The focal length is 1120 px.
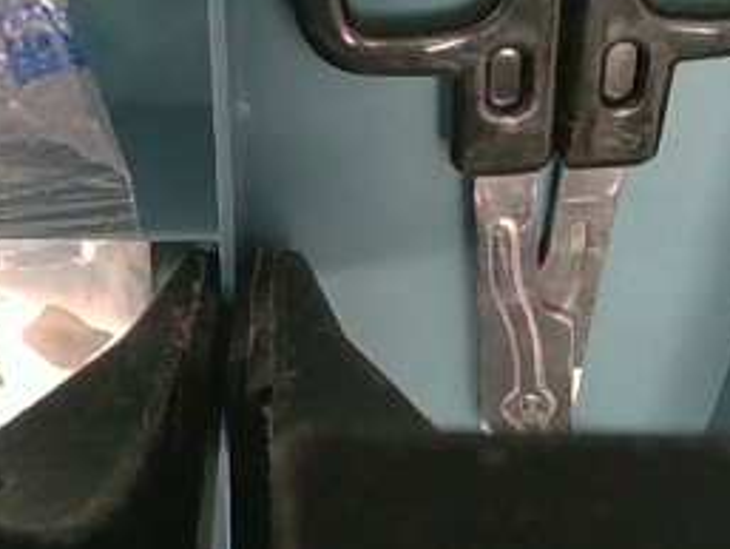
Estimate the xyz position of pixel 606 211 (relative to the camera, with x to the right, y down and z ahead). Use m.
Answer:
(0.033, -0.009, 0.158)

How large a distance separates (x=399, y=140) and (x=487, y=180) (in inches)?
0.51

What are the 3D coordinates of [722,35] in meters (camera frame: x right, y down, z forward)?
(0.044, -0.030, 0.139)

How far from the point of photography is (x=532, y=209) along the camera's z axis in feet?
0.513

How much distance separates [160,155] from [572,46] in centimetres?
5.4

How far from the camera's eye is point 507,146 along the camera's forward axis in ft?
0.484

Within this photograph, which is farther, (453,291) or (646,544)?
(453,291)

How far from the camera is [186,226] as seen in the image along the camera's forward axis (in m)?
0.137

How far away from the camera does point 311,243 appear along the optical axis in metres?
0.161

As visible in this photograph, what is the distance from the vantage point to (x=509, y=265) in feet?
0.533

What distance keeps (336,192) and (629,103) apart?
4.1 centimetres

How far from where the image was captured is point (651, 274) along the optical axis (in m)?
0.171

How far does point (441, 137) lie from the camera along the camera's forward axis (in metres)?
0.153

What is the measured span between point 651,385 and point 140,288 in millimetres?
86

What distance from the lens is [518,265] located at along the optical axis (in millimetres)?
163

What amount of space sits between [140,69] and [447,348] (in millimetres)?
64

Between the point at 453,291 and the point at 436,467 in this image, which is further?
the point at 453,291

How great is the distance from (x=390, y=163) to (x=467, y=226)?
0.016 meters

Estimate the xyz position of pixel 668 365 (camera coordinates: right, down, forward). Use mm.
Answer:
(48, 14, 184)

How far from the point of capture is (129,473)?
7.3 centimetres
